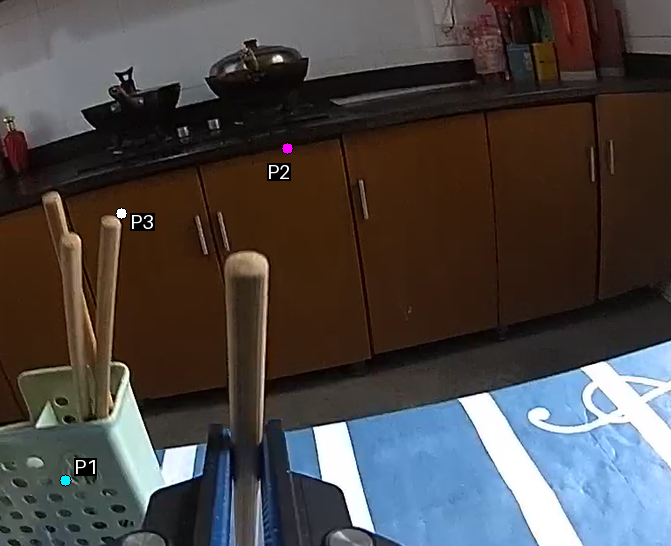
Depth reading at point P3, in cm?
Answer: 131 centimeters
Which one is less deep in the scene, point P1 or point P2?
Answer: point P1
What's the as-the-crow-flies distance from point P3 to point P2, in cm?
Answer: 46 centimeters
